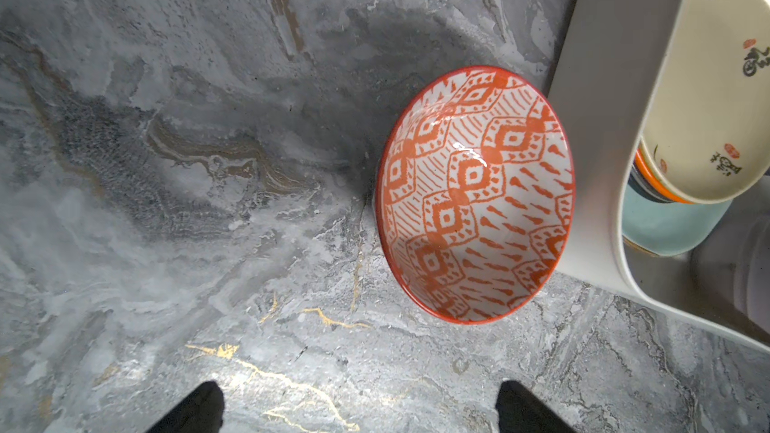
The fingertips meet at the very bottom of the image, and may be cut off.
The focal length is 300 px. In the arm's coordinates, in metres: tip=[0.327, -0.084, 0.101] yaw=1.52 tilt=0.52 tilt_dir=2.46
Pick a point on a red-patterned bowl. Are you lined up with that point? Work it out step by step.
Red-patterned bowl: at (475, 171)
Going straight down, the gripper lands at: (309, 307)
Error right in the picture ≈ 0.102 m
Error up in the picture ≈ 0.078 m
Picture right, in the arm's axes = (cos(yaw), sin(yaw)) = (cos(1.52), sin(1.52)) = (0.051, 0.999)
Picture up, in the arm's axes = (-sin(yaw), cos(yaw)) = (-0.999, 0.051)
Move = error right × picture right + error up × picture up = 0.102 × (0.051, 0.999) + 0.078 × (-0.999, 0.051) = (-0.073, 0.106) m
New position = tip + move = (0.327, -0.084) + (-0.073, 0.106) = (0.254, 0.022) m
Length of the move = √((-0.073)² + 0.106²) = 0.129 m
Lined up (within 0.02 m)? 0.129 ≥ 0.02, so no
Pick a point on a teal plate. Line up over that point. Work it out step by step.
Teal plate: at (665, 228)
Going straight down, the gripper lands at: (309, 307)
Error right in the picture ≈ 0.279 m
Error up in the picture ≈ 0.041 m
Picture right, in the arm's axes = (cos(yaw), sin(yaw)) = (cos(1.52), sin(1.52)) = (0.051, 0.999)
Picture up, in the arm's axes = (-sin(yaw), cos(yaw)) = (-0.999, 0.051)
Move = error right × picture right + error up × picture up = 0.279 × (0.051, 0.999) + 0.041 × (-0.999, 0.051) = (-0.027, 0.281) m
New position = tip + move = (0.327, -0.084) + (-0.027, 0.281) = (0.300, 0.197) m
Length of the move = √((-0.027)² + 0.281²) = 0.282 m
Lined up before the move (within 0.02 m)? 0.282 ≥ 0.02, so no
